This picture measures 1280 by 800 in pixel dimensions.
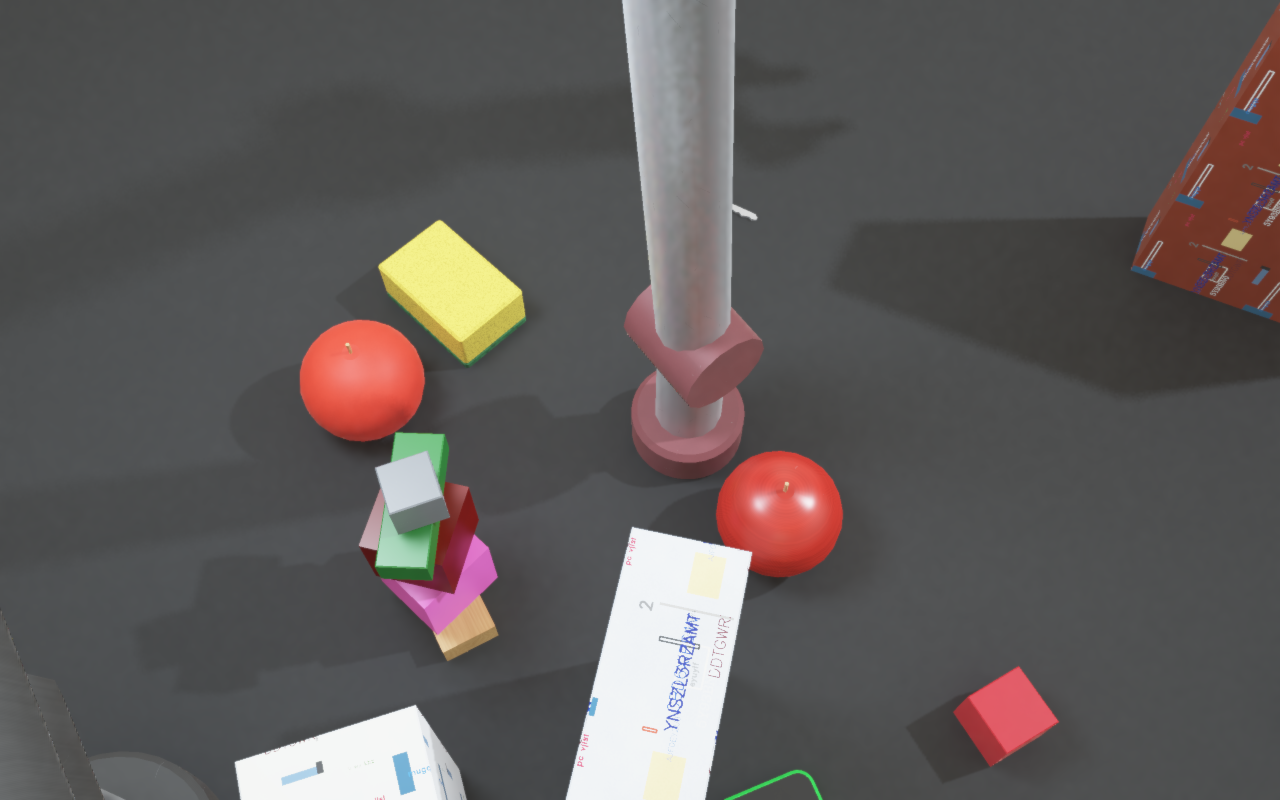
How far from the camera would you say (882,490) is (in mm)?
824

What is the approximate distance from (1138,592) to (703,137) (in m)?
0.470

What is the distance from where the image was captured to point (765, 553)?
0.744m

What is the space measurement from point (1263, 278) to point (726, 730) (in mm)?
505

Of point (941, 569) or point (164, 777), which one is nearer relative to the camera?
point (164, 777)

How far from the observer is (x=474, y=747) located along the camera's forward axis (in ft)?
2.436

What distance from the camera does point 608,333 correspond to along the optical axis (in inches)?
34.82

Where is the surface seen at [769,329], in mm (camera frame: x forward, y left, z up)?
(886, -96, 52)

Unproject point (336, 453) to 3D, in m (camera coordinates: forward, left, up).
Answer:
(0.838, 0.213, -0.038)

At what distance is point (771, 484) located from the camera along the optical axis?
74.5cm

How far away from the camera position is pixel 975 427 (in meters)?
0.847

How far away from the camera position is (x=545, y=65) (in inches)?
39.75

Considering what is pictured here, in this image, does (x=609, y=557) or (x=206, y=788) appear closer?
(x=206, y=788)

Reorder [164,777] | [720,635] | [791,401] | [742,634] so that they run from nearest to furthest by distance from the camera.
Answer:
[720,635] → [164,777] → [742,634] → [791,401]

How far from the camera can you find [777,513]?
2.420 feet

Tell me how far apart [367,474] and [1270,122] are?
633 millimetres

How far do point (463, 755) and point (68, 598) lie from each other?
0.287 m
